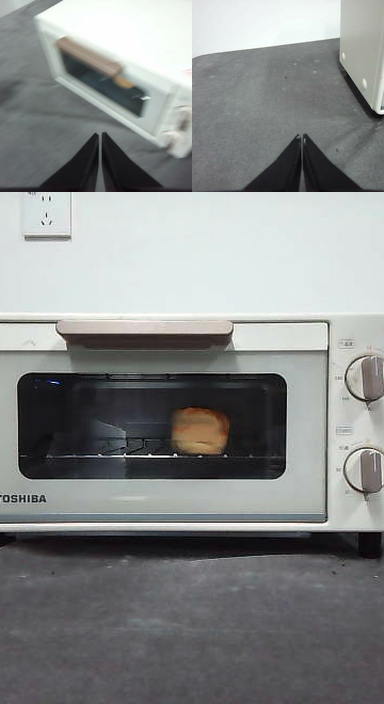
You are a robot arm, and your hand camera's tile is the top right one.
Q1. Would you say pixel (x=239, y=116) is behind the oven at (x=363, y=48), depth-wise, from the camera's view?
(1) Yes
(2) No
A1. (1) Yes

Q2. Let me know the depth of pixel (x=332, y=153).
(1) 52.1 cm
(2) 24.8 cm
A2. (2) 24.8 cm

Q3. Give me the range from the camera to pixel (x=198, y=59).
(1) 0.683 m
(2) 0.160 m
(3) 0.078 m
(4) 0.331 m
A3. (1) 0.683 m

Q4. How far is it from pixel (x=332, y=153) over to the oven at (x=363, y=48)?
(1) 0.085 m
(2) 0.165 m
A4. (2) 0.165 m

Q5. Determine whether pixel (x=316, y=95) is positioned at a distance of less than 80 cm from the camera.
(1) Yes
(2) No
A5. (1) Yes

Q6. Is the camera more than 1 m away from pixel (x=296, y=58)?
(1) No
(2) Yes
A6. (1) No

